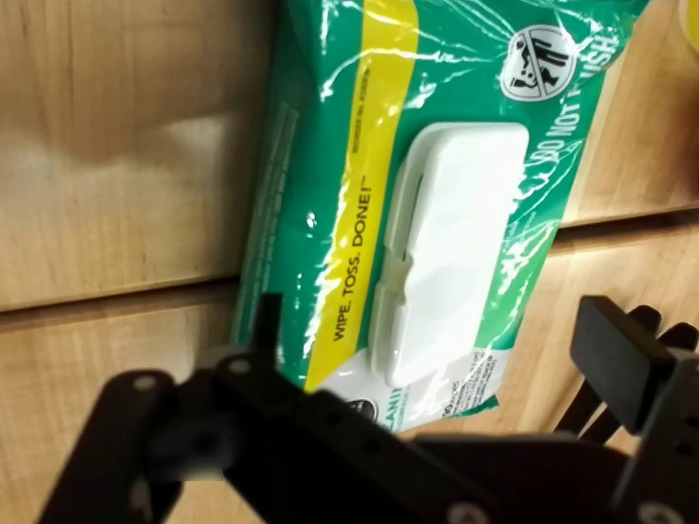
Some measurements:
In this picture, how far from the camera is the spot at pixel (591, 479)?
=> 8.8 cm
need distance the spot at pixel (530, 321) to the spot at pixel (344, 70)
=> 23.4 cm
What's the distance to the spot at pixel (355, 444) from the camera position?
=> 8.6 cm
is the spot at pixel (72, 268) more distant from the lens than the spot at pixel (530, 321)
(yes/no)
=> No
What's the depth of the spot at pixel (344, 70) in this frame?
=> 16.2 cm
